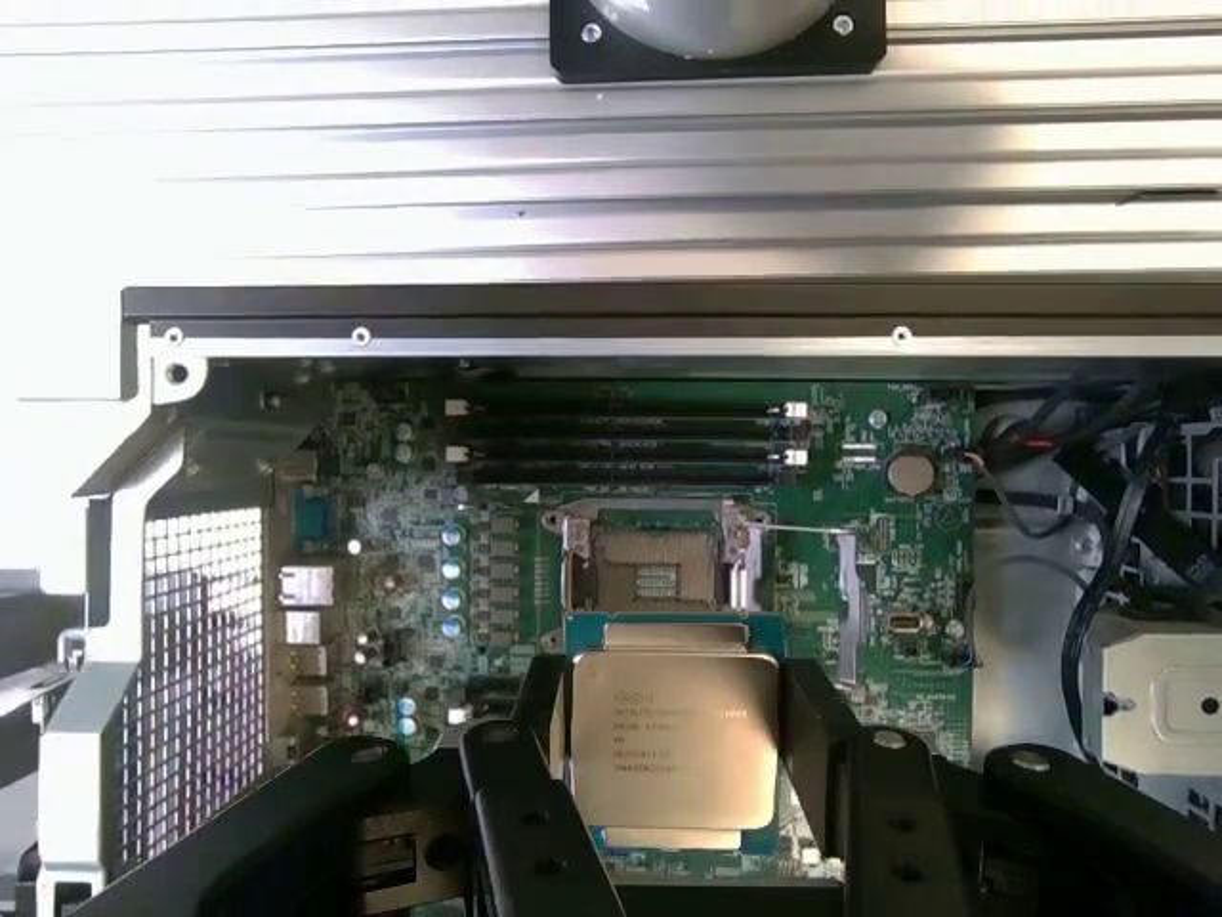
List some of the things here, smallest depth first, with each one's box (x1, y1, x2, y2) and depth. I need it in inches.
- silver metal box: [1083, 611, 1222, 776]; 9.9 in
- black cable: [976, 376, 1130, 409]; 13.3 in
- black cable: [978, 470, 1107, 541]; 13.6 in
- green motherboard: [281, 376, 974, 875]; 13.6 in
- black computer fan: [550, 0, 886, 84]; 13.9 in

